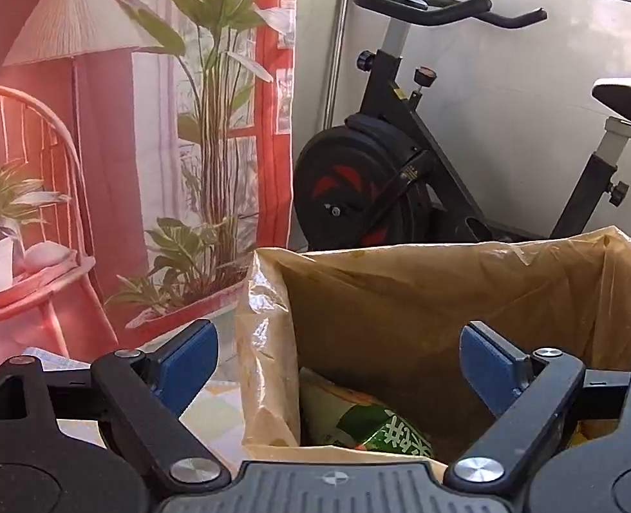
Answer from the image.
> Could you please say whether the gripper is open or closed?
It is open.
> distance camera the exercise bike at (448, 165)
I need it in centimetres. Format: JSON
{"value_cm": 106.4}
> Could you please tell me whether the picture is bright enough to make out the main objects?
Yes, the scene is lit well enough to make out the main objects clearly.
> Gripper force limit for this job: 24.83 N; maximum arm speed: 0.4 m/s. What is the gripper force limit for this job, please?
The gripper force limit is 24.83 N.
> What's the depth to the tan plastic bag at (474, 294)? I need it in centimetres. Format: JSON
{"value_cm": 32.7}
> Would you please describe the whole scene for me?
A gripper with blue pads is in front of an open container with a shiny tan lining, which has a green and white package inside. Behind it, a black exercise bike stands against a pale wall. On the left hangs a pinkish-red printed fabric showing plants, a chair and a lamp.
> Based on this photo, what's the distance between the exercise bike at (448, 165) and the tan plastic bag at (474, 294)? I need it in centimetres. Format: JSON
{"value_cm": 79.7}
